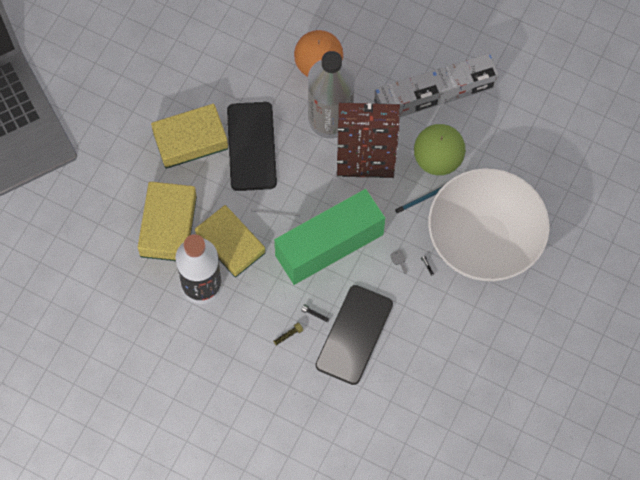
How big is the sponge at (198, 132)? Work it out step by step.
True span ≈ 10.4 cm
Endpoints: (157, 146), (222, 125)
Span in the image = √((222 - 157)² + (146 - 125)²) = 68 px
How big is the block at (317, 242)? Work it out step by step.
True span ≈ 16.6 cm
Endpoints: (281, 263), (378, 209)
Span in the image = √((378 - 281)² + (263 - 209)²) = 111 px
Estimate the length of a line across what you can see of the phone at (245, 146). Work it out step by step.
True span ≈ 6.9 cm
Endpoints: (229, 147), (274, 145)
Span in the image = √((274 - 229)² + (147 - 145)²) = 45 px
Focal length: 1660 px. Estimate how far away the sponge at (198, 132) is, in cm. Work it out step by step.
Distance from the camera = focal length × true span / span in the image = 1660 × 10.4 / 68 = 253.9 cm
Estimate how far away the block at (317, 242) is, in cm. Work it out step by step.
Distance from the camera = focal length × true span / span in the image = 1660 × 16.6 / 111 = 248.3 cm
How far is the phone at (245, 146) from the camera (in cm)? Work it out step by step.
Distance from the camera = focal length × true span / span in the image = 1660 × 6.9 / 45 = 254.5 cm
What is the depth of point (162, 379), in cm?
243.2
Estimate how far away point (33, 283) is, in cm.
248.6
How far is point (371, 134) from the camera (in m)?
2.40
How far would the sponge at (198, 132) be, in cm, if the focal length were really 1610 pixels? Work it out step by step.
Distance from the camera = focal length × true span / span in the image = 1610 × 10.4 / 68 = 246.2 cm
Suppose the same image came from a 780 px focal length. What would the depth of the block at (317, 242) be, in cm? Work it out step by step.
Distance from the camera = focal length × true span / span in the image = 780 × 16.6 / 111 = 116.6 cm
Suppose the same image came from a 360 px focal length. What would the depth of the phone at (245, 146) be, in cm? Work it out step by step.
Distance from the camera = focal length × true span / span in the image = 360 × 6.9 / 45 = 55.2 cm
